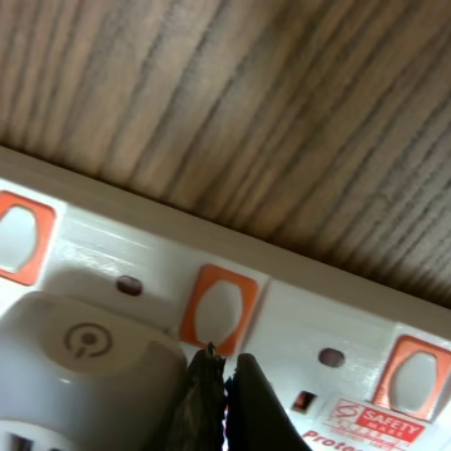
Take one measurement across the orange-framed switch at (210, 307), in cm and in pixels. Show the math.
True size ~ 1.6 cm
Endpoints: (189, 299), (249, 321)
Size in pixels = sqrt((249 - 189)**2 + (321 - 299)**2) = 64 px
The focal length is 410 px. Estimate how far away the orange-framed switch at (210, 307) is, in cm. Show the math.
Distance = focal length * true size / size in pixels = 410 * 1.6 / 64 = 10.2 cm
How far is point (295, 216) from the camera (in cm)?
11.4
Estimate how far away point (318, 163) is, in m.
0.107
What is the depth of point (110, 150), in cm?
11.3
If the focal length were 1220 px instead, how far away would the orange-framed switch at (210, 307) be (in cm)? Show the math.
Distance = focal length * true size / size in pixels = 1220 * 1.6 / 64 = 30.5 cm
